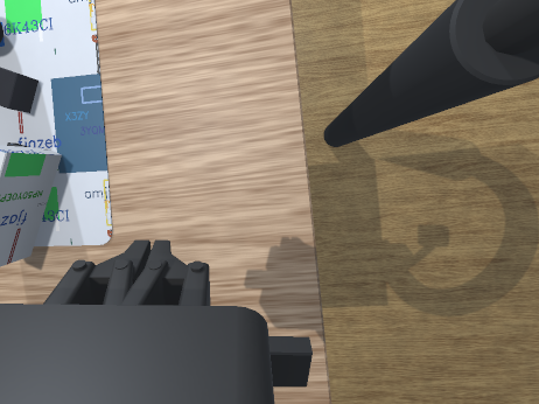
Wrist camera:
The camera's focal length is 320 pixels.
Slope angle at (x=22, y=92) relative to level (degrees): 90 degrees
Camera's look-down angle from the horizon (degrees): 82 degrees
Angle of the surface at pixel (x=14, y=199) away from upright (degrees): 0 degrees
